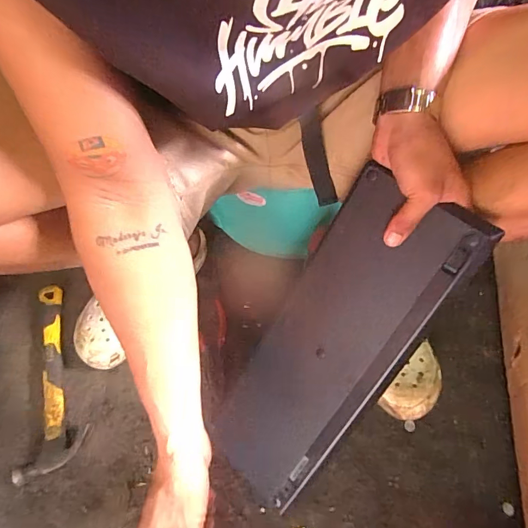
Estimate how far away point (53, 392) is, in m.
0.598
